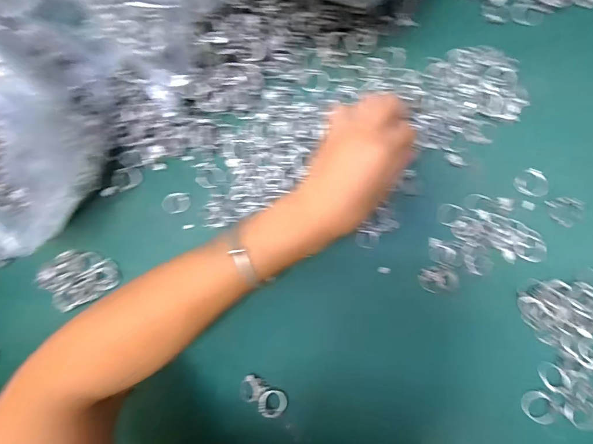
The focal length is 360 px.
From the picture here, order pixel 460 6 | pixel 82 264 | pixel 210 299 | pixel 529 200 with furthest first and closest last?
pixel 82 264, pixel 460 6, pixel 529 200, pixel 210 299

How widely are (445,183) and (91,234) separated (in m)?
0.35

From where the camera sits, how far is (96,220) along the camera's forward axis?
1.325ft

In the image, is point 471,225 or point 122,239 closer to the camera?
point 471,225

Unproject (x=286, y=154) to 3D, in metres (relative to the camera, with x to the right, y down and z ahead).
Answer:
(-0.007, -0.063, 0.355)

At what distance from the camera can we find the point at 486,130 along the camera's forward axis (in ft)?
1.04

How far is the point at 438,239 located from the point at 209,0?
0.914 ft

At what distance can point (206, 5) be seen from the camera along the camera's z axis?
0.32m

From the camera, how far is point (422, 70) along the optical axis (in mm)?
343

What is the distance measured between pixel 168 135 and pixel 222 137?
0.06 m

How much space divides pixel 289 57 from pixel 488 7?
19.6 cm

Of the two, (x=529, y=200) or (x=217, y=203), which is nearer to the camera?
(x=529, y=200)

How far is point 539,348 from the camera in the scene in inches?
10.89

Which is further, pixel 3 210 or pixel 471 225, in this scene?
pixel 3 210

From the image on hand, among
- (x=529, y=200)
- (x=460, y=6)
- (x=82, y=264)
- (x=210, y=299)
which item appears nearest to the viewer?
(x=210, y=299)

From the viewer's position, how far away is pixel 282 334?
1.093ft

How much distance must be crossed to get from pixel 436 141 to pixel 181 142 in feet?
0.82

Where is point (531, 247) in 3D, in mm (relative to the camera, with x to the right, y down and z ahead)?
(204, 22, 290)

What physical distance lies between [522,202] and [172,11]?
13.16 inches

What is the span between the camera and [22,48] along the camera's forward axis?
0.34 m

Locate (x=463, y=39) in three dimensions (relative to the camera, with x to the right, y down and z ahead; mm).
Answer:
(161, -174, 343)

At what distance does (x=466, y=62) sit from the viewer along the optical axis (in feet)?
1.09

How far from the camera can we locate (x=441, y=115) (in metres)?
0.33
